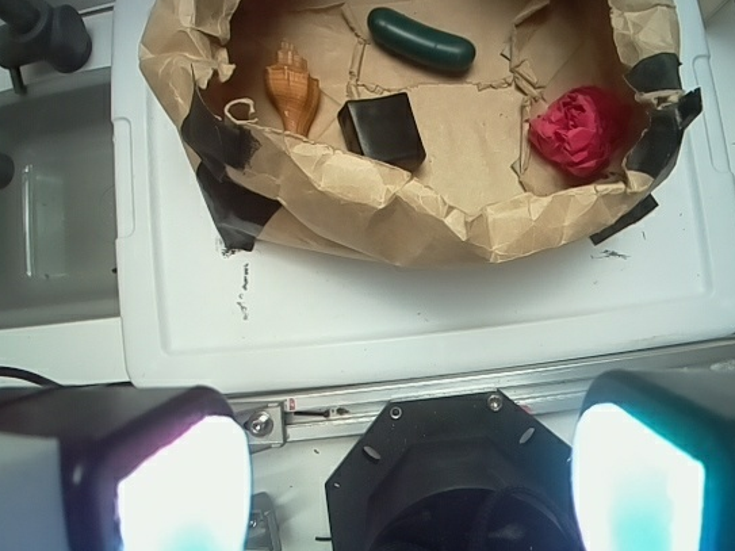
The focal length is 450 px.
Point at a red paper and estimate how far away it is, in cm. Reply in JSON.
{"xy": [577, 134], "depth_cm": 28.4}
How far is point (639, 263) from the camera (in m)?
0.321
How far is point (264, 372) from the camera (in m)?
0.309
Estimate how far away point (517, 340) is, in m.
0.315
